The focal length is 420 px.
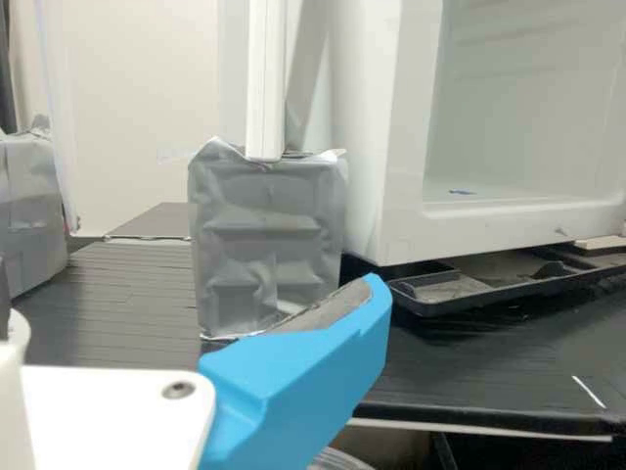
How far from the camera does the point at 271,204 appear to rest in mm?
255

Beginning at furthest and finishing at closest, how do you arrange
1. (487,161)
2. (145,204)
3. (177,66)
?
(145,204) > (177,66) > (487,161)

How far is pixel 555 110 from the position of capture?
1.626 feet

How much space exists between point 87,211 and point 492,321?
1059mm

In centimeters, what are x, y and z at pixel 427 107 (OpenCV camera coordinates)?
(7.0, -8.1, 27.1)

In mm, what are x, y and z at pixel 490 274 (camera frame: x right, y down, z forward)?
(150, 35, 370)

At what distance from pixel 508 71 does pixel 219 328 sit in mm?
499

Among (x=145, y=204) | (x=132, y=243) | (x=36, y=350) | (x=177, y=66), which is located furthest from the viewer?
(x=145, y=204)

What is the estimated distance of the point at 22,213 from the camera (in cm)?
31.3

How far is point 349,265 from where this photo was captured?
320mm

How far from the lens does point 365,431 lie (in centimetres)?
22.3

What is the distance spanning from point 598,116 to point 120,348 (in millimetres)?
493

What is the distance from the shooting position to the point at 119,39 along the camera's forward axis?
97.7cm

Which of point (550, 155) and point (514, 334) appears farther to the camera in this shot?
point (550, 155)

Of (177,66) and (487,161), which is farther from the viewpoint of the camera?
(177,66)

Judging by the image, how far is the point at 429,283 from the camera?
0.310 metres

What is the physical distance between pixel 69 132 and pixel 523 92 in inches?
19.75

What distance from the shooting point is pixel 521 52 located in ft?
1.765

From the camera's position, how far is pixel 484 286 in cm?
31.8

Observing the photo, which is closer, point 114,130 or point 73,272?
point 73,272

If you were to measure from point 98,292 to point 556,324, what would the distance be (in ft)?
1.112

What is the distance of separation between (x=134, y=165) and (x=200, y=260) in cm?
89.9

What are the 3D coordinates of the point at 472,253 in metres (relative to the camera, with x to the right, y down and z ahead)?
(0.119, 0.014, 0.327)
